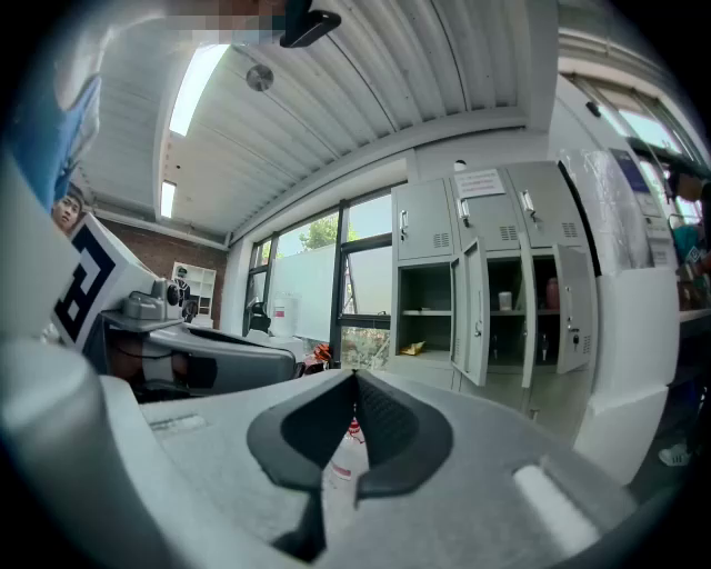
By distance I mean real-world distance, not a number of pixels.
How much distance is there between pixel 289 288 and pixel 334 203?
4.813 feet

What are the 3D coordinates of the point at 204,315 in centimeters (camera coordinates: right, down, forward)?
(-365.9, 74.4, 317.4)

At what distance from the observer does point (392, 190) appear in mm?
893

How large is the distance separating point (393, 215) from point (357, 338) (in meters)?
1.40

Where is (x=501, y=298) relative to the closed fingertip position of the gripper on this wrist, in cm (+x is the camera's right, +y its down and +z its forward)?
(62.0, 0.8, 47.8)

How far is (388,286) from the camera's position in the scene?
169.9 cm

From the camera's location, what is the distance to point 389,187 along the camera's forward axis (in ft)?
6.01

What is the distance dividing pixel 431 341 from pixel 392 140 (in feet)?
6.16

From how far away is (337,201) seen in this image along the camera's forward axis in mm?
2187

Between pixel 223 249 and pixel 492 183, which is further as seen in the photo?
pixel 223 249

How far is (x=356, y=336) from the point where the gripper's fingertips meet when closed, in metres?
1.81

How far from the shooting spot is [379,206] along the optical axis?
6.305 feet

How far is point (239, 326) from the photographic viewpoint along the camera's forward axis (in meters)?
3.18

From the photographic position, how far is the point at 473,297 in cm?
47.1

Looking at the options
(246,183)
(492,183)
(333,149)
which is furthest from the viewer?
(246,183)

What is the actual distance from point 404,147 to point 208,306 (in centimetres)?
489.7

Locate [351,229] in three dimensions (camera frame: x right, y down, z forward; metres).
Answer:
(-0.076, -0.700, 2.087)

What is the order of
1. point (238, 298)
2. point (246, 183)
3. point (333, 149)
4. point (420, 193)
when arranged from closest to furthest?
point (420, 193), point (333, 149), point (246, 183), point (238, 298)

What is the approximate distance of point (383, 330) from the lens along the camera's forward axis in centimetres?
168.0

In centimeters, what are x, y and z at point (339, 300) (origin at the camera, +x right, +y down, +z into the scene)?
(-20.5, 18.7, 187.9)

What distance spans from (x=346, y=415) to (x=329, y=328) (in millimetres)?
1961

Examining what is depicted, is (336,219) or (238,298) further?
(238,298)

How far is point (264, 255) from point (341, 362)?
272.5 centimetres

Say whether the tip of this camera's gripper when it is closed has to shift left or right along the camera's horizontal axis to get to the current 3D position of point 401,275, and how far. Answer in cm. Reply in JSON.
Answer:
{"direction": "right", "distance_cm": 22.8}

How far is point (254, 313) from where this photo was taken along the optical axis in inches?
86.81

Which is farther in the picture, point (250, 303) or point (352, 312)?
point (250, 303)

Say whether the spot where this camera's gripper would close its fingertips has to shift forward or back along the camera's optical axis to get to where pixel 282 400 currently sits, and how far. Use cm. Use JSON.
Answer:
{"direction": "back", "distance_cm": 4.7}
